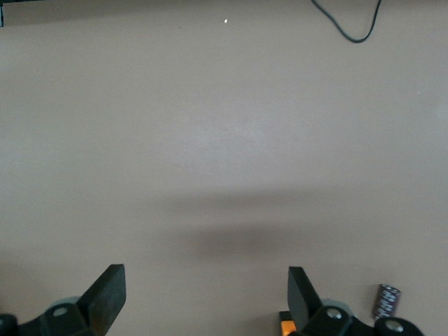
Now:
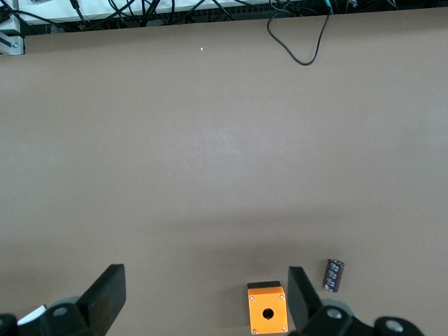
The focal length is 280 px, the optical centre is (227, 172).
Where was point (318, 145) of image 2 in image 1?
[371, 144]
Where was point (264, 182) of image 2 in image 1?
[302, 189]
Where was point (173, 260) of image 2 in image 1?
[189, 283]
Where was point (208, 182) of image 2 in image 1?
[232, 188]
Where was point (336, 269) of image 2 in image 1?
[391, 299]
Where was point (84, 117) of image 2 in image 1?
[79, 107]
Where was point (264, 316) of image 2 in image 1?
out of view
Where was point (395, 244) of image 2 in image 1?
out of view
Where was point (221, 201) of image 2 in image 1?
[249, 212]
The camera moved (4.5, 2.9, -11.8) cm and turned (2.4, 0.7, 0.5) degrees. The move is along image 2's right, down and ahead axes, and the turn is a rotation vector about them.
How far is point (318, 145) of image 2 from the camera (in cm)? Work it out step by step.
Match in image 1: (371, 144)
Lens distortion: small
Without the rotation = (371, 144) rotated by (-2.4, -0.7, -0.5) degrees = (366, 155)
Disparity in x = 366 - 318 = 48 px
Pixels from centre = 366 - 227 = 139 px
Depth = (focal length · move right - pixels from centre · move ahead) / disparity = (280 · 4.5 - 139 · (-11.8)) / 48 = (1260 - (-1640.2)) / 48 = 2900.2 / 48 = 60.4 cm
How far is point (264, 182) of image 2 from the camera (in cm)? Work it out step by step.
Match in image 1: (302, 189)
Lens distortion: small
Without the rotation = (302, 189) rotated by (-2.4, -0.7, -0.5) degrees = (299, 200)
Disparity in x = 299 - 264 = 35 px
Pixels from centre = 299 - 227 = 72 px
Depth = (focal length · move right - pixels from centre · move ahead) / disparity = (280 · 4.5 - 72 · (-11.8)) / 35 = (1260 - (-849.6)) / 35 = 2109.6 / 35 = 60.3 cm
